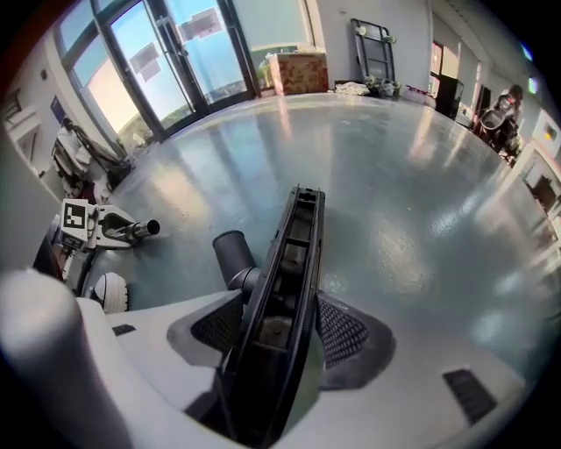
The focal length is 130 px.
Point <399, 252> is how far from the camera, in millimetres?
Somewhere near 128mm.
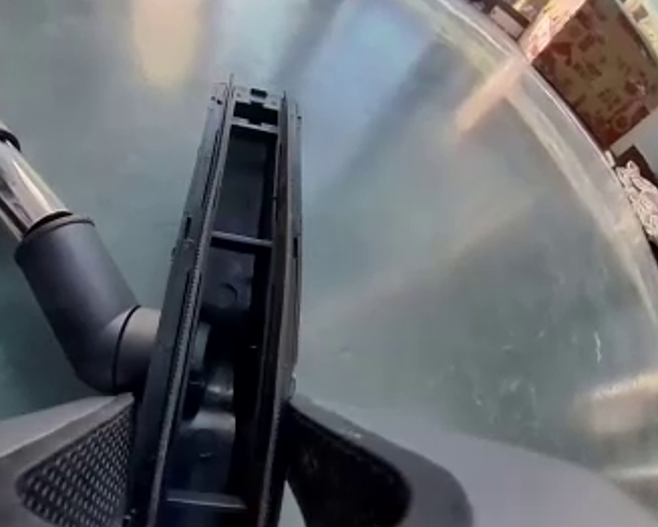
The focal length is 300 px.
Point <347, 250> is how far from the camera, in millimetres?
Somewhere near 201mm.
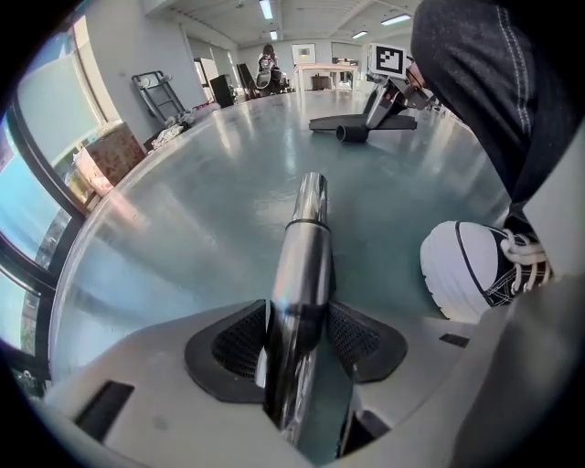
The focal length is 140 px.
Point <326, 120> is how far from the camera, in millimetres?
Somewhere near 304mm.
